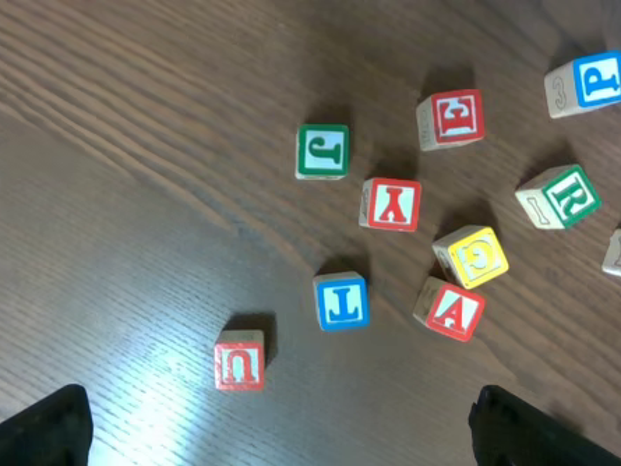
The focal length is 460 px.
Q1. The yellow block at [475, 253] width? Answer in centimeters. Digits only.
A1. 3.1

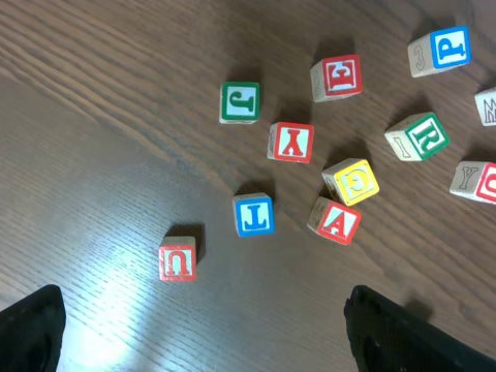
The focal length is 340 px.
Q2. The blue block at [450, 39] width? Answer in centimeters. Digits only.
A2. 2.9

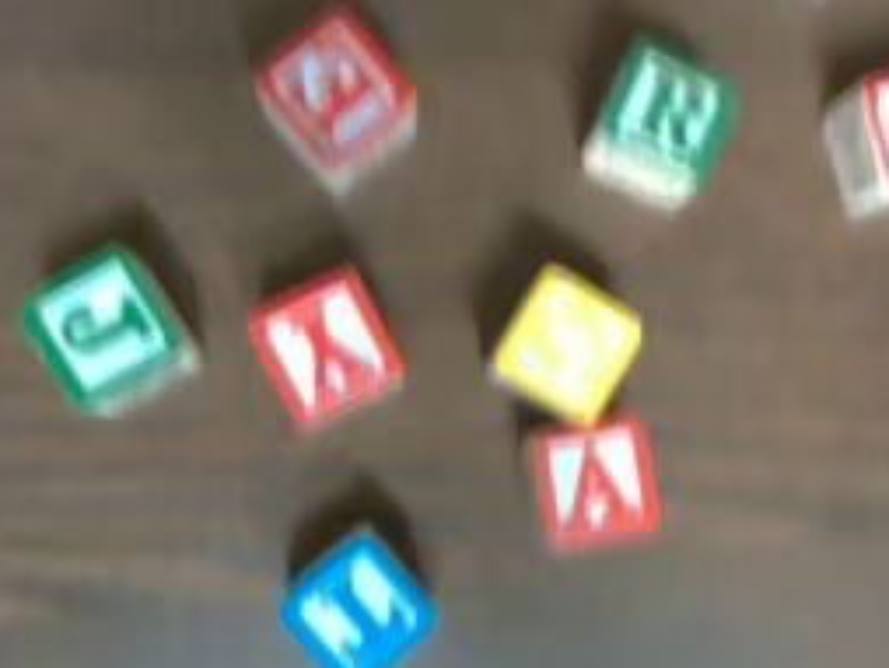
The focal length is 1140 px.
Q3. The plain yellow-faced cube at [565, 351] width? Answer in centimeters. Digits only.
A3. 3.3

